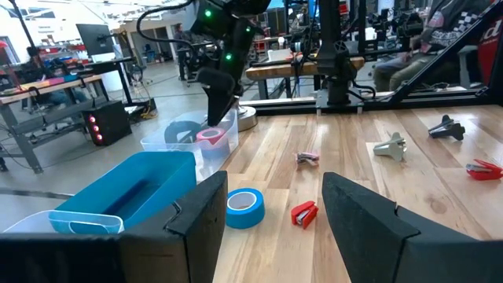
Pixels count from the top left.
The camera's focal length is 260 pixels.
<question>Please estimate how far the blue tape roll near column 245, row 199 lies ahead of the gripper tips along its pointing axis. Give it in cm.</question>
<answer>23 centimetres</answer>
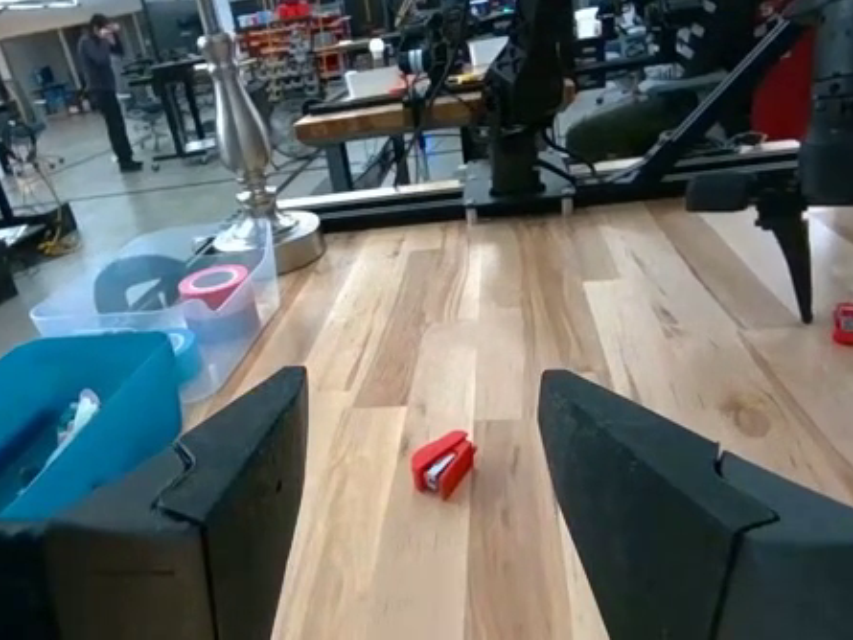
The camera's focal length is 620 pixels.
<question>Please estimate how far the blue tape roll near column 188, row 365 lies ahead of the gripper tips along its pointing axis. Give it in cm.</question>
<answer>32 centimetres</answer>
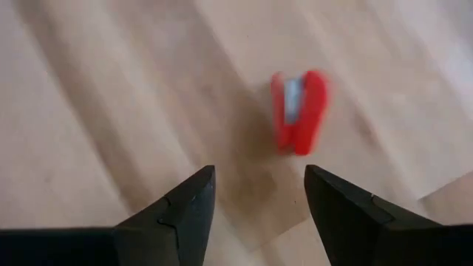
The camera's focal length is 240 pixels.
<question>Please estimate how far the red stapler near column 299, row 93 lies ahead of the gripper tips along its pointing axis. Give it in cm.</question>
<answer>1 centimetre</answer>
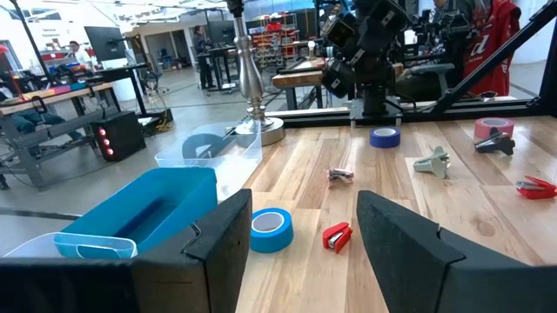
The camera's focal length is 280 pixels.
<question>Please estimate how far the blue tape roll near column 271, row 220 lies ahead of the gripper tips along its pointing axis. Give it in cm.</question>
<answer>23 centimetres</answer>
